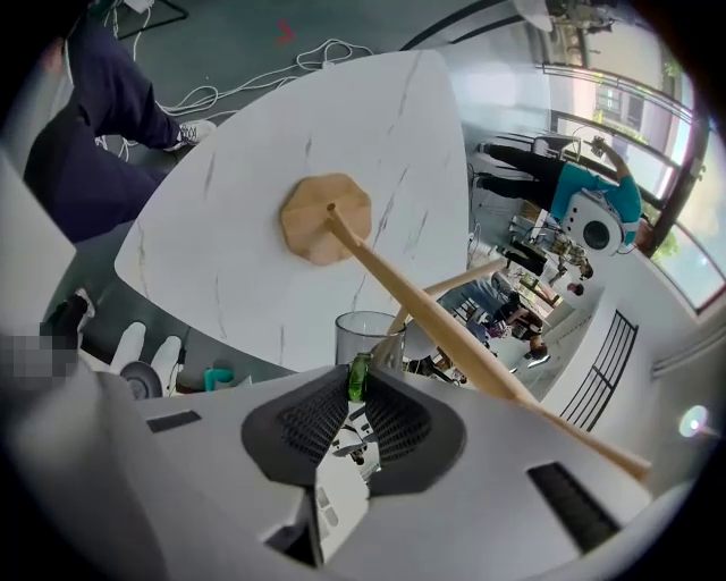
Input: Estimate depth: point [238, 258]. Use inches.
Output: 9.5 in
Input: Could you estimate how far point [421, 278] is from the camera? Use inches.
Output: 19.9 in
Input: How far is it from point [238, 258] over to point [266, 277]? Use inches.
Output: 2.3 in
Input: Which is the far one, point [332, 170] or point [266, 277]?
Output: point [266, 277]
Input: Compared with point [250, 193], is point [447, 343] farther from the camera? Answer yes or no.
Output: no
Input: I need to know: is point [281, 144] over 3 in from the camera? Answer yes or no.
Output: yes
Input: Measure point [250, 193] to point [332, 170], straight line. Use inches.
Output: 4.9 in
